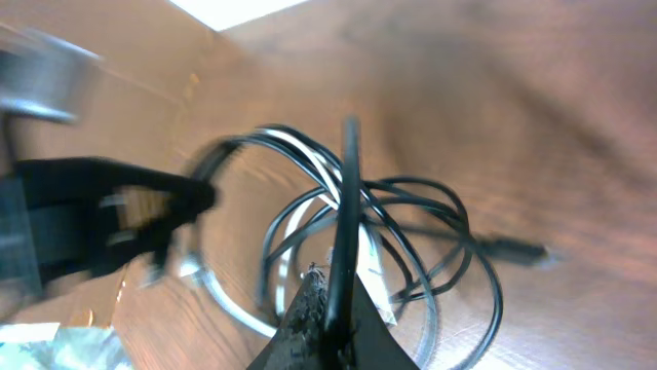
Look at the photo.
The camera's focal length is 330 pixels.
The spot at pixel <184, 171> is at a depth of 77.1 centimetres.
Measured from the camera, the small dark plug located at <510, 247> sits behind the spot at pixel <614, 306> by 5.3 centimetres.
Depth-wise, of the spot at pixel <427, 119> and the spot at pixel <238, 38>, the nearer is the spot at pixel <427, 119>.
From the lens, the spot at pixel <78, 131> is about 72.9 centimetres away.
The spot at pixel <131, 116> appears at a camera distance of 79.5 centimetres.
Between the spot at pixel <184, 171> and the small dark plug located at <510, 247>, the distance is 69.3 centimetres.
